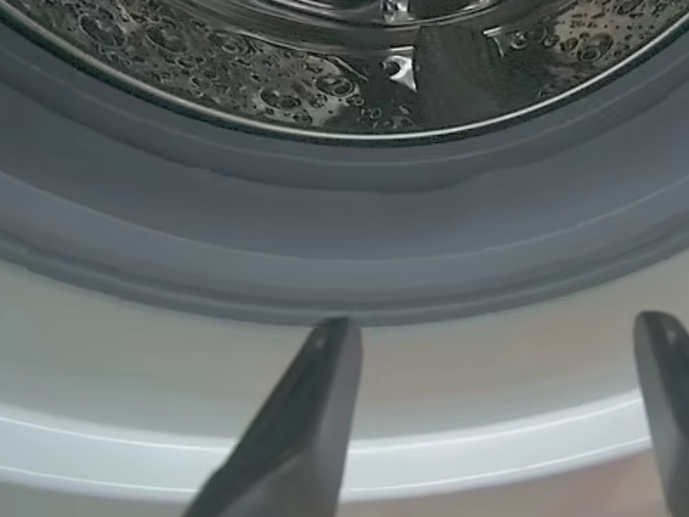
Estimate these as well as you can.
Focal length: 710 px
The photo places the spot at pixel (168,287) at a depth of 20.6 cm.
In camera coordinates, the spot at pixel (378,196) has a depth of 21.8 cm.
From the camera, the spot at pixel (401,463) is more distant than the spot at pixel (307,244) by 5.5 cm.
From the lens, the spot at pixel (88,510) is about 26.4 cm away.
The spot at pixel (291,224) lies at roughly 21.2 cm from the camera.
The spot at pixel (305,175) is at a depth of 22.7 cm.
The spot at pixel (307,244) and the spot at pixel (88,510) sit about 13.0 cm from each other.
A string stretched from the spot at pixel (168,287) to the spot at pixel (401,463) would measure 11.0 cm.
